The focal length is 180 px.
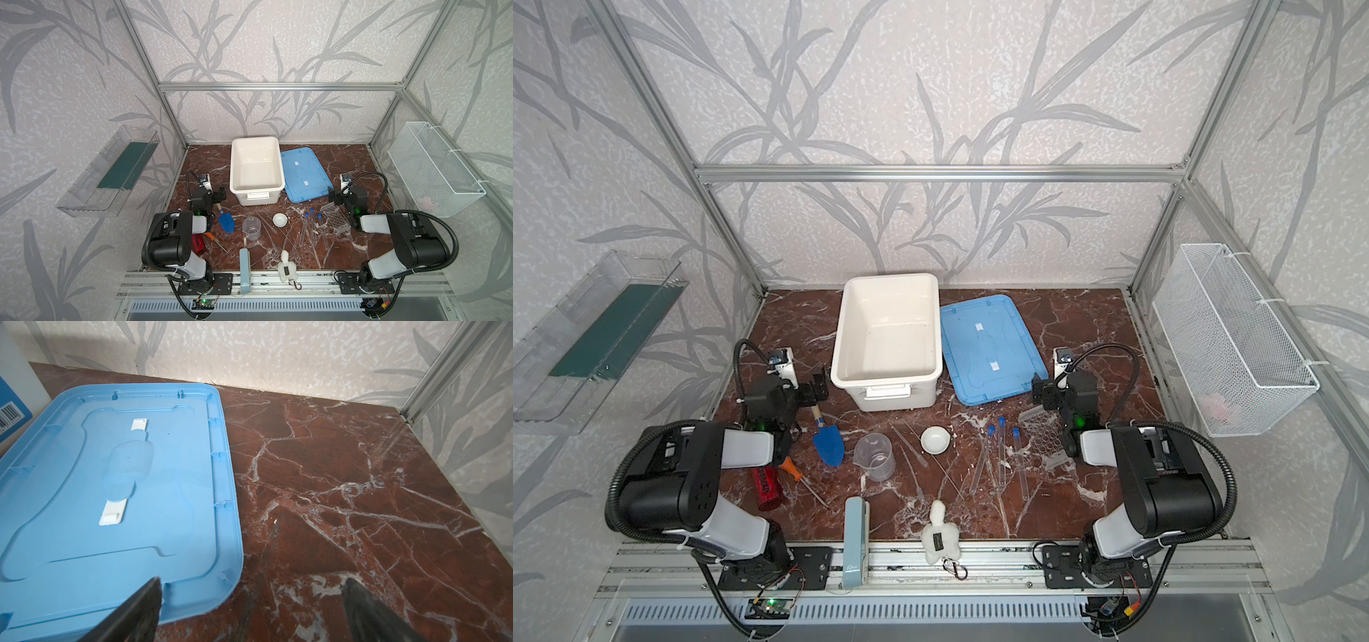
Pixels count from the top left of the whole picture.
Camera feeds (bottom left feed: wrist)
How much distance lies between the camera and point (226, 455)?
0.236m

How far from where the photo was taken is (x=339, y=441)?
291 mm

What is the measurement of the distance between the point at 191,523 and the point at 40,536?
0.438ft

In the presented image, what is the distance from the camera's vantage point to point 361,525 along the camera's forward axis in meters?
0.202

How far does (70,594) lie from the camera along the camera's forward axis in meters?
0.140

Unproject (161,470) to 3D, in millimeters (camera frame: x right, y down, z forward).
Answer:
(-108, -13, 220)

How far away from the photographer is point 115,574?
15.1cm

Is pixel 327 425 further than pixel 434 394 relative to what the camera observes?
No

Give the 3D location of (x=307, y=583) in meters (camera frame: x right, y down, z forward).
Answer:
(0.052, 0.085, 0.163)

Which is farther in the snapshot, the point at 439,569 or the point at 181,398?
the point at 181,398

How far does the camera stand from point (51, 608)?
134mm

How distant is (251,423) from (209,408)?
7.5 cm

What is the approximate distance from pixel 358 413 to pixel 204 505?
33.4 centimetres

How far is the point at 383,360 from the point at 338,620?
1.414 feet

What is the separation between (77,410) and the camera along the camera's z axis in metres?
0.275

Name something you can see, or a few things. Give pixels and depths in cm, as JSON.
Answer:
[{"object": "blue lid", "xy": [111, 487], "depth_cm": 20.0}]

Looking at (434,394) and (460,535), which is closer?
(460,535)

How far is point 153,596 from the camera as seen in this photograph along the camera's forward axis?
0.282ft
